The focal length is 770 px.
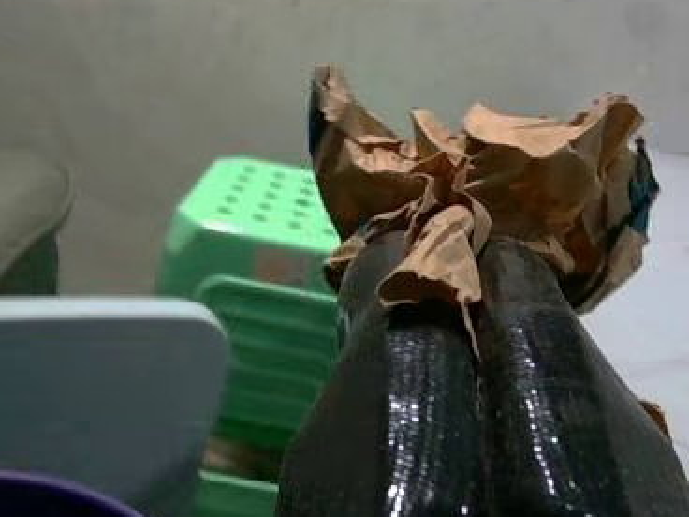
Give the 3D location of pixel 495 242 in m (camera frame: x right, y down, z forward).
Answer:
(0.021, -0.002, 0.105)

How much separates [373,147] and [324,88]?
1.6 cm

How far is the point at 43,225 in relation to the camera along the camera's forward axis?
88.0 cm

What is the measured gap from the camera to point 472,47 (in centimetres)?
99.5

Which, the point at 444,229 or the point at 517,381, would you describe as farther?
the point at 444,229

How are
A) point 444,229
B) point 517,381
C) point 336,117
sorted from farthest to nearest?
point 336,117 → point 444,229 → point 517,381

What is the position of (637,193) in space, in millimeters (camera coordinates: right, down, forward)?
(49, -11, 123)

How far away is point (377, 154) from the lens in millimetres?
132

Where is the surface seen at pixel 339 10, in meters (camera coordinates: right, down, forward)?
(-0.005, -0.346, 1.037)

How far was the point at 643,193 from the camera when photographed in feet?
0.405

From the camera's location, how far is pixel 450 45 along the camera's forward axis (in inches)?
39.55

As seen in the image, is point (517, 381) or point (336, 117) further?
point (336, 117)

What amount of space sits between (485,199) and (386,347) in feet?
0.168

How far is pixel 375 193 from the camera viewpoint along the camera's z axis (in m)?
0.126

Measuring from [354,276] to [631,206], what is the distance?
5.3 cm

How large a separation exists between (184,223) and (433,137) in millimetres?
745

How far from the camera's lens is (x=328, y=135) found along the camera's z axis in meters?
0.135

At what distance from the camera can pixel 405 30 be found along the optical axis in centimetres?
101.8

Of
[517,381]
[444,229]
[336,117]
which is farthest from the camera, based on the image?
[336,117]

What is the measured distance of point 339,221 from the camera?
132 mm

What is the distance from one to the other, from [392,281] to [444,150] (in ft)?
0.154

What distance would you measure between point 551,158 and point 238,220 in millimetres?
761
